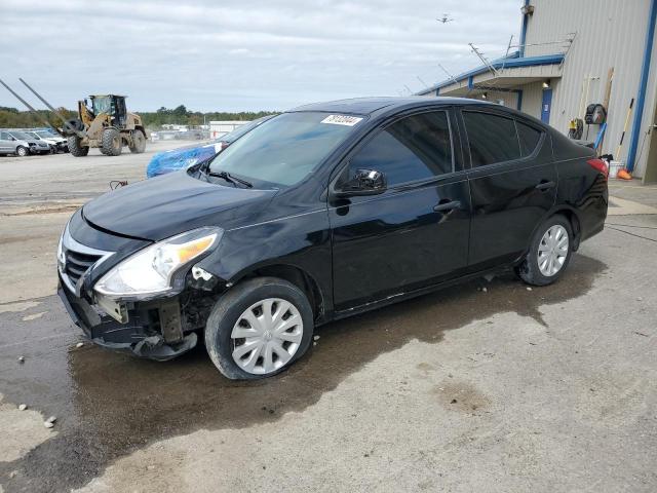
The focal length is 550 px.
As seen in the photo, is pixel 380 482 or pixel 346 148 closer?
pixel 380 482

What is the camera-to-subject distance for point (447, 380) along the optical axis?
11.3 ft

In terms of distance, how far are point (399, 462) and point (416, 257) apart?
1653 millimetres

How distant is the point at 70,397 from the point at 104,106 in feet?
85.3

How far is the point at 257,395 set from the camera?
3279 mm

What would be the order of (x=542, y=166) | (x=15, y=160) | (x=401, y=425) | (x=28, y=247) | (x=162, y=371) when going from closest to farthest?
(x=401, y=425) < (x=162, y=371) < (x=542, y=166) < (x=28, y=247) < (x=15, y=160)

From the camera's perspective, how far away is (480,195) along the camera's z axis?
14.0 feet

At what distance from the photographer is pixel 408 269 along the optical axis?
3.97 meters

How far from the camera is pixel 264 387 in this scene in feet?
11.1

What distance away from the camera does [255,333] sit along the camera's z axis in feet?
10.9

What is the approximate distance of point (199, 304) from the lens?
3.17 metres

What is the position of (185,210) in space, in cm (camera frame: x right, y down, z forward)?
(-87, -22, 333)

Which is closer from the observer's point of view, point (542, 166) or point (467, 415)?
point (467, 415)

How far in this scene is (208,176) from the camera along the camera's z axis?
4160 mm

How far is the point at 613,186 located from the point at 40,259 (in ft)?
36.8

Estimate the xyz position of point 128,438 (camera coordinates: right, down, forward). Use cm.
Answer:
(-105, 101, 288)

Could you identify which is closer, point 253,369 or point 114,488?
point 114,488

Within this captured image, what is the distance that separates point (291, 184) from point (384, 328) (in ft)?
4.62

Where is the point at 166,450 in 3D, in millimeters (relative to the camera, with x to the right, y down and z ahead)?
(-822, 1036, 2783)

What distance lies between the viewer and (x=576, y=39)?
52.2 ft

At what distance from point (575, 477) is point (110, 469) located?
221 cm

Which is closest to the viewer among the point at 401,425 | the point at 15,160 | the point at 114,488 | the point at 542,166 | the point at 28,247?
the point at 114,488

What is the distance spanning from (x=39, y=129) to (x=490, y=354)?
35.4 metres
